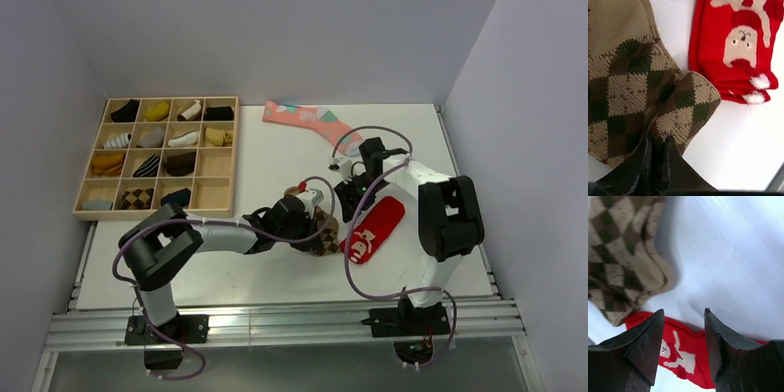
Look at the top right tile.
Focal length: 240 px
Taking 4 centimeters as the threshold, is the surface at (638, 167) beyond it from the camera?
yep
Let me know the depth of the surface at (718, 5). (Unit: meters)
0.183 meters
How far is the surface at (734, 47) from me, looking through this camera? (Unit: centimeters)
20.0 centimeters
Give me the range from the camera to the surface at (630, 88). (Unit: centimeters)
14.5 centimeters
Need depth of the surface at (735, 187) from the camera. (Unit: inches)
8.9 inches
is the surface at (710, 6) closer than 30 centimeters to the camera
yep
